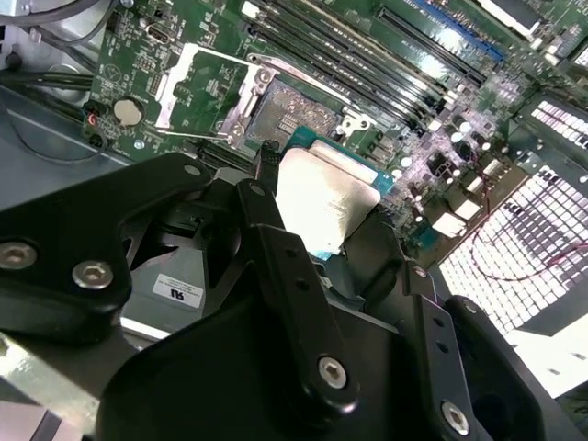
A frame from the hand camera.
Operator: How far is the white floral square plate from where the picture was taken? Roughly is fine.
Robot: no white floral square plate in this image
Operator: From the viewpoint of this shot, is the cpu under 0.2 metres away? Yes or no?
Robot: yes
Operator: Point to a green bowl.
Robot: not in frame
